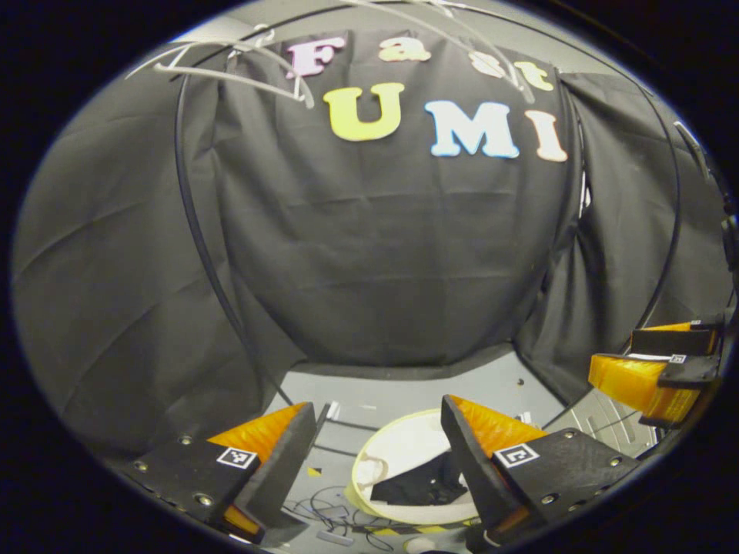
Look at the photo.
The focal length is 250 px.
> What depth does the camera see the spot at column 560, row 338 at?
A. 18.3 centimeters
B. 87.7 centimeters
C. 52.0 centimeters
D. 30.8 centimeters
B.
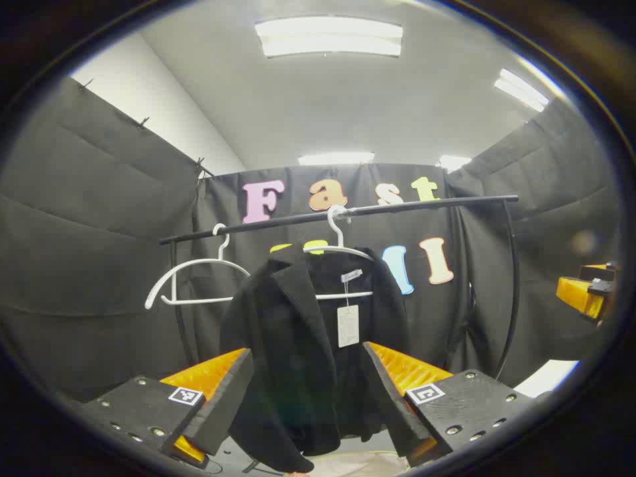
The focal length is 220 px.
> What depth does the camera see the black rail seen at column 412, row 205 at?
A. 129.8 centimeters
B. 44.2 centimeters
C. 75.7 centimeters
B.
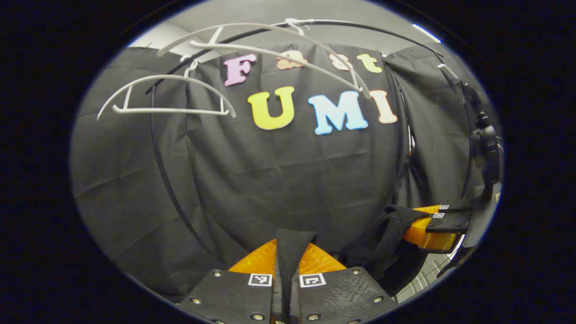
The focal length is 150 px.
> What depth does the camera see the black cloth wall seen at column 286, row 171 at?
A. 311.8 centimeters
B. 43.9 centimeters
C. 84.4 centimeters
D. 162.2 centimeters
C.
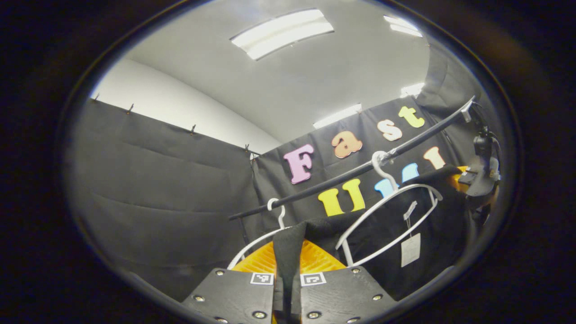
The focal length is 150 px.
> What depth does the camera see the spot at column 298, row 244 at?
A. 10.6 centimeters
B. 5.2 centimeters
A.
